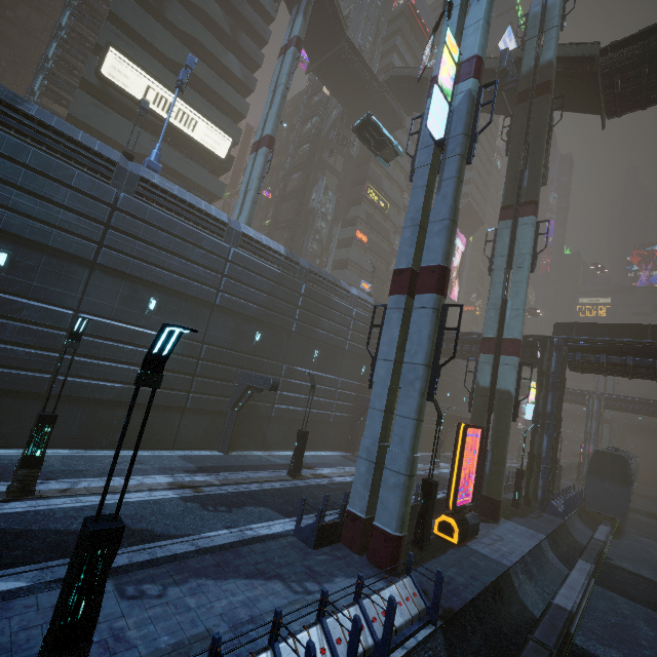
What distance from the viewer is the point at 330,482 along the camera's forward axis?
59.9 feet

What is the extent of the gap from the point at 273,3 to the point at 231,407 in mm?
41605

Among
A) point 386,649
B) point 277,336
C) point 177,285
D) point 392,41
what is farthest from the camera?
point 392,41

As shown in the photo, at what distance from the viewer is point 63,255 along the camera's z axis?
14.2m

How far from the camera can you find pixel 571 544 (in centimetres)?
1945

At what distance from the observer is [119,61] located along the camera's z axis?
2441 centimetres

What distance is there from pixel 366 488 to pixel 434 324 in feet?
19.9

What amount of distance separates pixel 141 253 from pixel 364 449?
14.0m

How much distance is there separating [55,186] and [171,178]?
57.1 feet

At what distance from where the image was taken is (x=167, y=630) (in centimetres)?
639

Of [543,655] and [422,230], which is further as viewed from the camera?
[422,230]

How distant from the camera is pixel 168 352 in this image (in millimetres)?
5500

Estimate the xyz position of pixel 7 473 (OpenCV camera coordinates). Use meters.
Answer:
(-10.92, 4.94, 11.18)

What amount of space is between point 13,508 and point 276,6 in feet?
148

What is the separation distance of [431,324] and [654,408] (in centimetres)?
4852

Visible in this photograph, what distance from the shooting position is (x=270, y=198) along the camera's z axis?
44594mm

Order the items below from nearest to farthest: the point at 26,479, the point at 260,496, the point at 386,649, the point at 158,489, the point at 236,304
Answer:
the point at 386,649 < the point at 26,479 < the point at 158,489 < the point at 260,496 < the point at 236,304

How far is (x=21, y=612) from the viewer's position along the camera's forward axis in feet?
19.9

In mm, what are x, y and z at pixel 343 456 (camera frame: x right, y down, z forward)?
(1180, 10134, 26047)

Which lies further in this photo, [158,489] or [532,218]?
[532,218]

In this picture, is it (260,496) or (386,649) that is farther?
(260,496)

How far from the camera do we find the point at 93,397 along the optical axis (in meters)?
15.1

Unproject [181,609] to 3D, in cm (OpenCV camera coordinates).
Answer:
(-314, 598, 699)
